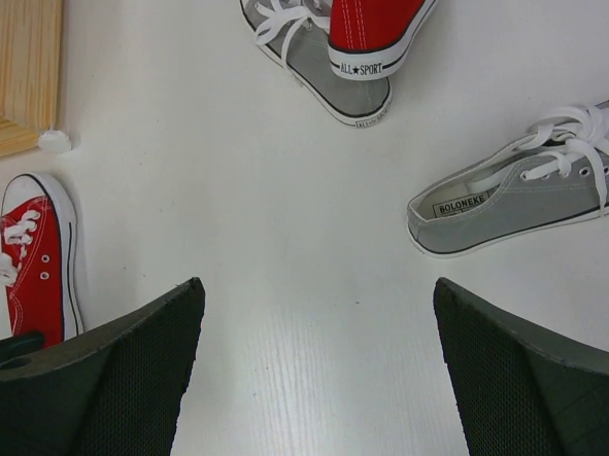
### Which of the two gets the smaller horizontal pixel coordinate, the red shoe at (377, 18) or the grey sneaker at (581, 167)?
the red shoe

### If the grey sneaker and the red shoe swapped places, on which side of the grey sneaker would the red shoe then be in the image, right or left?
right

